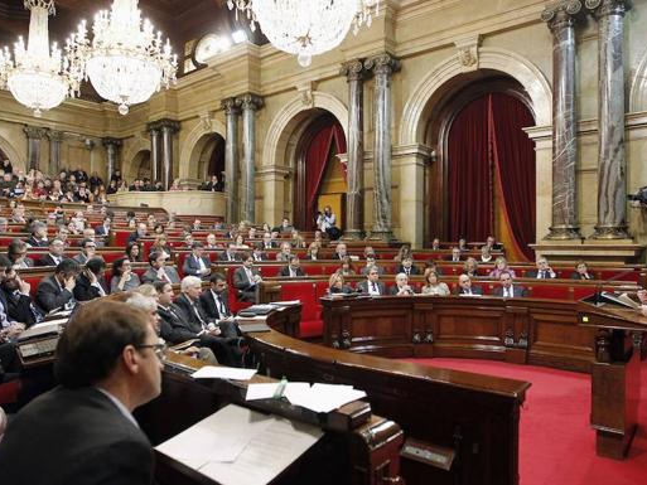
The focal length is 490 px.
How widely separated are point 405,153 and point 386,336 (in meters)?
6.11

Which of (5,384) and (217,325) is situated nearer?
(5,384)

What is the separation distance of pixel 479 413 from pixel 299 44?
206 inches

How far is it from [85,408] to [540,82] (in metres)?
9.74

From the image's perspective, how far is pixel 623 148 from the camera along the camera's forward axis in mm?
7714

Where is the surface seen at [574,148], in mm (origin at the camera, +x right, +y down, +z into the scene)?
(4295, -1618, 8199)

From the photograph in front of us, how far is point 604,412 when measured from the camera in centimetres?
291

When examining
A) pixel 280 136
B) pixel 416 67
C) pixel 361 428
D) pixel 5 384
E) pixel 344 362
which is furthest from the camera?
pixel 280 136

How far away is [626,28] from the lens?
7.95m

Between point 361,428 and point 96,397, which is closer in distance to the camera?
point 96,397

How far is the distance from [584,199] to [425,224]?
11.6 feet

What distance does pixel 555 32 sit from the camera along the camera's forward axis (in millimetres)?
8288

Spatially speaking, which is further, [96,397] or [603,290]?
[603,290]

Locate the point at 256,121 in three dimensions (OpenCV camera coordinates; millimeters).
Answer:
(-1859, -3386, 13734)

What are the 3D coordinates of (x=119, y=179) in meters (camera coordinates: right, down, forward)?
(-7.56, -2.34, 18.40)

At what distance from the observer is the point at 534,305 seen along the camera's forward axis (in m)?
5.19

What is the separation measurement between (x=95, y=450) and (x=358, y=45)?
1126 cm

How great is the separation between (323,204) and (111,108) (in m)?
10.1

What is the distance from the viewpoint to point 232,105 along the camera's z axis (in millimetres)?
13648

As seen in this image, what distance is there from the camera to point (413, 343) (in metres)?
5.65

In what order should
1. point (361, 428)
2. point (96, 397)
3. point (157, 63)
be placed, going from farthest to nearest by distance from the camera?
point (157, 63), point (361, 428), point (96, 397)

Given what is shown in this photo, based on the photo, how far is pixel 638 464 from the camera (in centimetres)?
279

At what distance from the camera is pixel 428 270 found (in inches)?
246
